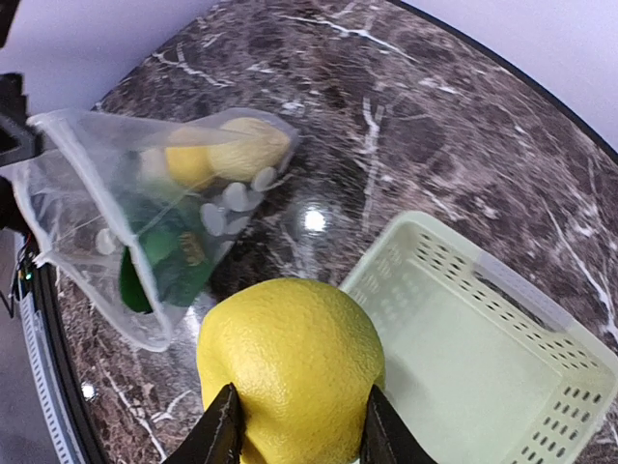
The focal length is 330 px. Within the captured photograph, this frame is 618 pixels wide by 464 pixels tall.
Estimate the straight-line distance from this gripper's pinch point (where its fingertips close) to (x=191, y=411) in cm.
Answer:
27.7

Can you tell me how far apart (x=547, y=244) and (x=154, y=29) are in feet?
2.507

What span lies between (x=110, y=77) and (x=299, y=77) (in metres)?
0.470

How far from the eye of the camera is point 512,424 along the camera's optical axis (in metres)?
0.209

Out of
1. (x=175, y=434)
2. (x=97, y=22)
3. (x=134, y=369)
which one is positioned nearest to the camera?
(x=175, y=434)

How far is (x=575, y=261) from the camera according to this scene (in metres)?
0.238

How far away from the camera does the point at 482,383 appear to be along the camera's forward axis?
0.232 meters

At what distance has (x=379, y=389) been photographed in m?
0.086

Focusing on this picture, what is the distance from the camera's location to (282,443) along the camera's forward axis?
0.076 m

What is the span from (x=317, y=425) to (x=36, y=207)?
0.251 metres

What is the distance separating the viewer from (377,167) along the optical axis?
13.09 inches

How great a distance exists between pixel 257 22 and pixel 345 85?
0.815ft

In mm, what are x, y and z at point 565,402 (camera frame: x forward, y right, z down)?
(181, 212, 136)

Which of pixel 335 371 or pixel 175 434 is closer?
pixel 335 371

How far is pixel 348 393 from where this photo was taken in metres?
0.080

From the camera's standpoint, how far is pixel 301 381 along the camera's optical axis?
0.261 ft

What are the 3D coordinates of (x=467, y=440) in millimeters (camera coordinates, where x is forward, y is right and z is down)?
(218, 142, 176)

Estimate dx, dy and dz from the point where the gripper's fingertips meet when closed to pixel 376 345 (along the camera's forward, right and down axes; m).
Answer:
(0.001, 0.023, -0.018)

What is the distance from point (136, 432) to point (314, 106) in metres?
0.451

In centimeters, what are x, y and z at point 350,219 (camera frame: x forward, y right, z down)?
(32.3, 4.9, -1.3)

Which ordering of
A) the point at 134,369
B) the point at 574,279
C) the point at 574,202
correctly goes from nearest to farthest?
the point at 574,279 < the point at 574,202 < the point at 134,369

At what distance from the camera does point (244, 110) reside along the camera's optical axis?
419 millimetres

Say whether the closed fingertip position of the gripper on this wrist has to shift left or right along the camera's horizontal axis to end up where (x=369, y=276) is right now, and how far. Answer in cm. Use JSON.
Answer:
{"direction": "right", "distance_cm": 5.0}

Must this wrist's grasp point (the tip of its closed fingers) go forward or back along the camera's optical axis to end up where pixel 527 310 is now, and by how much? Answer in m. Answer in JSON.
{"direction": "forward", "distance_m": 0.094}

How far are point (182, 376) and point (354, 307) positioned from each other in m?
0.293

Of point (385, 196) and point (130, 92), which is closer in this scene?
point (385, 196)

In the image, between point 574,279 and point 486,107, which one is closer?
point 574,279
